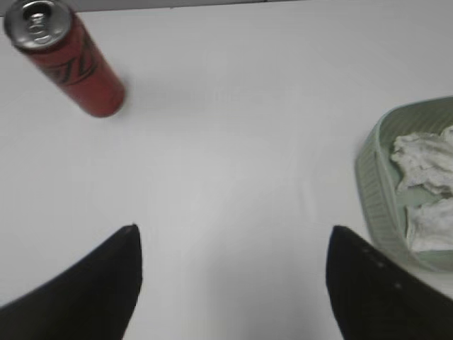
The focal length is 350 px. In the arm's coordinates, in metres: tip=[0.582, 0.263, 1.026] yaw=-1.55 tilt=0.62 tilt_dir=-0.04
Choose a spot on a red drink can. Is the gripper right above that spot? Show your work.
Red drink can: at (43, 28)
Spot straight below the gripper: (220, 248)
Gap right in the picture: about -0.134 m
Gap up in the picture: about 0.157 m
Picture right, in the arm's axes = (cos(yaw), sin(yaw)) = (cos(-1.55), sin(-1.55)) = (0.021, -1.000)
Picture up, in the arm's axes = (-sin(yaw), cos(yaw)) = (1.000, 0.021)
Move = gap right * picture right + gap up * picture up = -0.134 * (0.021, -1.000) + 0.157 * (1.000, 0.021) = (0.154, 0.137) m
Goal = tip + move = (0.582, 0.263) + (0.154, 0.137) = (0.736, 0.400) m
Length of the move = sqrt(0.154^2 + 0.137^2) = 0.206 m
Lined up (within 0.02 m)? 0.206 >= 0.02, so no
